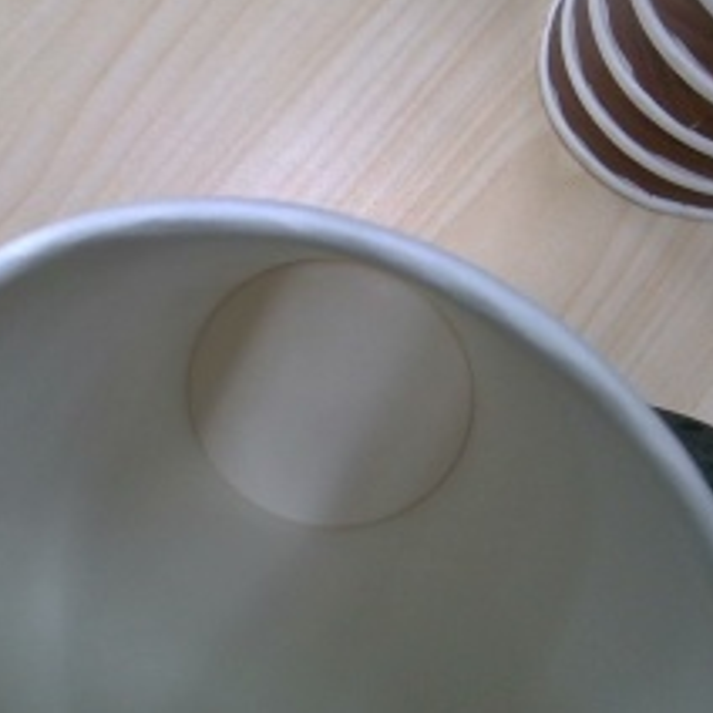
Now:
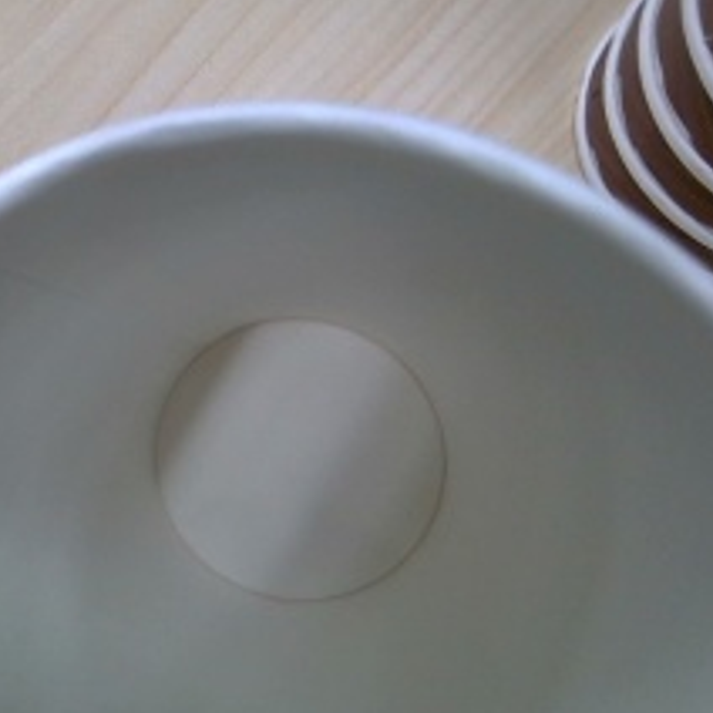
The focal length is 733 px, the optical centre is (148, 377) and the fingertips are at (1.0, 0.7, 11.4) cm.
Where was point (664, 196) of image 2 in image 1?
[614, 128]
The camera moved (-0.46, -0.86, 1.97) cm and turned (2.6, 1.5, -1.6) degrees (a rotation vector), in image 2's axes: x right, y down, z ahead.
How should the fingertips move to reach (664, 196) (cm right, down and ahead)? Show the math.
Same point in image 1: (614, 128)
Lens distortion: small
Without the rotation = (614, 128) rotated by (-2.6, -1.5, 1.6) degrees = (587, 181)
Shift in x = 587 − 664 = -77 px
Pixels from centre = 587 − 148 = 439 px
Depth = (focal length × move right − pixels from centre × move ahead) / shift = (733 × (-0.46) − 439 × 1.97) / (-77) = (-337.18 − 864.83) / (-77) = -1202.01 / (-77) = 15.6 cm
Right of the camera = (x − centre x) × depth / focal length = (664 − 148) × 15.6 / 733 = 11.0 cm
Down from the camera = (y − centre y) × depth / focal length = (196 − 377) × 15.6 / 733 = -3.9 cm
Offset = (right, down, depth) − fingertips = (11.0, -3.9, 15.6) − (1.0, 0.7, 11.4) = (10.0, -4.6, 4.2) cm
If I closed now, would that point be between the fingertips? no
